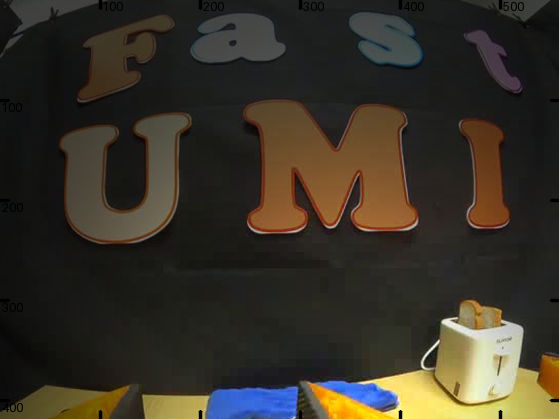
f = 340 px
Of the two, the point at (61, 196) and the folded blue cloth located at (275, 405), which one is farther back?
The point at (61, 196)
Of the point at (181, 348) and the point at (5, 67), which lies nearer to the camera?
The point at (181, 348)
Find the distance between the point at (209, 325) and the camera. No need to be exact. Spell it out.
Twenty-four inches
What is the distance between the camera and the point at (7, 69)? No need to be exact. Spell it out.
Twenty-nine inches
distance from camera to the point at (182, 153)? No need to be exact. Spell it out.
Twenty-six inches
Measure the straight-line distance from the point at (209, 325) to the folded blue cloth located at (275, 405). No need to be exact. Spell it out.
Nine inches
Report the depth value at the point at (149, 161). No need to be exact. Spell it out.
Twenty-six inches
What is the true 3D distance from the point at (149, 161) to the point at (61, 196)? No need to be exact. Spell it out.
Nine inches
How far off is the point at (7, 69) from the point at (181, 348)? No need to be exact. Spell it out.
Forty-four inches
